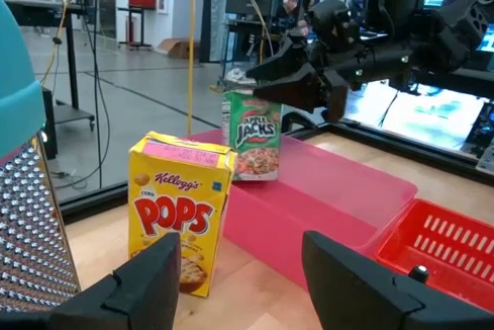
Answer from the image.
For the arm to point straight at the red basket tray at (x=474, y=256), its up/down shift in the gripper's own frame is 126 mm down.
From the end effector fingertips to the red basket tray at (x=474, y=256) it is 348 mm.
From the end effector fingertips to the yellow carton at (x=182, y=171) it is 130 mm.
